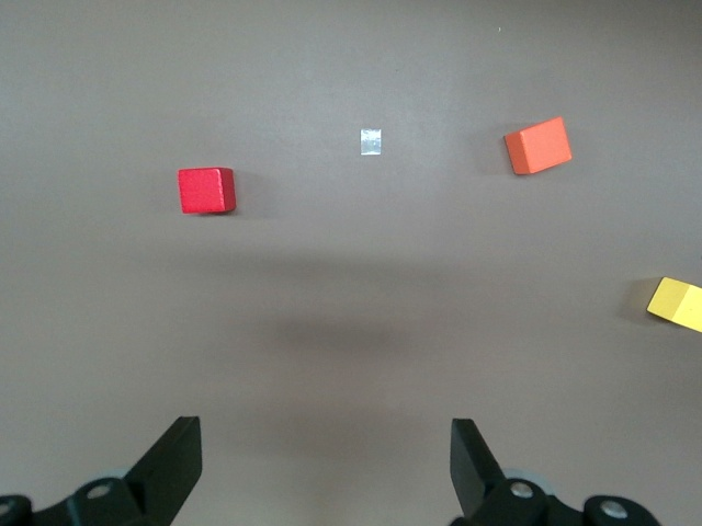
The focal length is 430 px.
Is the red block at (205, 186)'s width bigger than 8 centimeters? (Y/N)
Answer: N
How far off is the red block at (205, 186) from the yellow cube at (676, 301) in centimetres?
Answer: 58.2
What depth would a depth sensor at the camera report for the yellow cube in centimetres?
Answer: 52.2
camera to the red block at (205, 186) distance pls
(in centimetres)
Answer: 47.4
